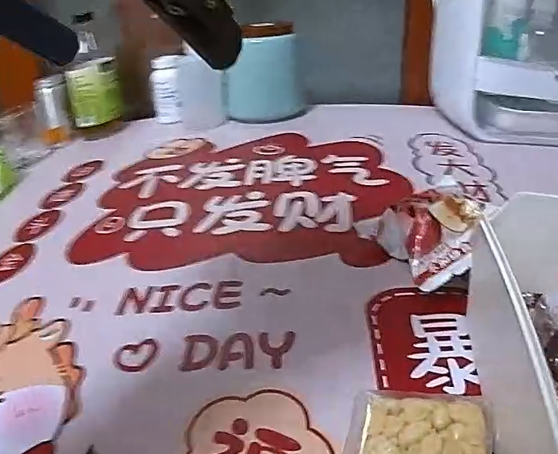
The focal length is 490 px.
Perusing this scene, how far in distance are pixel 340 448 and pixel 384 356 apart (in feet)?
0.236

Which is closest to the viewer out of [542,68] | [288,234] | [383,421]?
[383,421]

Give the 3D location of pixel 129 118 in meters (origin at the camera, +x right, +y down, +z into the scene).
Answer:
(-0.261, -0.199, 0.817)

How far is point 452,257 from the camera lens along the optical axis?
307 millimetres

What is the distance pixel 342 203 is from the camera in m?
0.461

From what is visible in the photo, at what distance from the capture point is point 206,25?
15.4cm

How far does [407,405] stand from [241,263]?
0.199 metres

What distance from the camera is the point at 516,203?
0.270 meters

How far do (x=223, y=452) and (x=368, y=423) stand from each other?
79 mm

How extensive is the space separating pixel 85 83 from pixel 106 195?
25.6cm

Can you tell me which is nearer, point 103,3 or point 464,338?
point 464,338

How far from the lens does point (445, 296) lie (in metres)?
0.329

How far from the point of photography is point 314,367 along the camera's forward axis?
28.0 cm

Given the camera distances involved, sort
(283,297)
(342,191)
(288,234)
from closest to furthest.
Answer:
(283,297)
(288,234)
(342,191)

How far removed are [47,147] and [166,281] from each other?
1.586ft

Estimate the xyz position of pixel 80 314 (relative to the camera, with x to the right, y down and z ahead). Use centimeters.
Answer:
(-15.2, 5.8, 34.7)

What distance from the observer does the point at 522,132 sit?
1.925 feet

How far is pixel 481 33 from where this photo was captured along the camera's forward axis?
52.5 cm

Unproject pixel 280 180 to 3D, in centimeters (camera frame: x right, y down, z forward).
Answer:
(0.1, -4.9, 51.1)

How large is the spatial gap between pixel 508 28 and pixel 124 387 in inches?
23.05

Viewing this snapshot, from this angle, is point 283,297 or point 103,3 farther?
point 103,3

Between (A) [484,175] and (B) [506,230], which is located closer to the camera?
(B) [506,230]

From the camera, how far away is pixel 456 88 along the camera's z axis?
0.597 metres
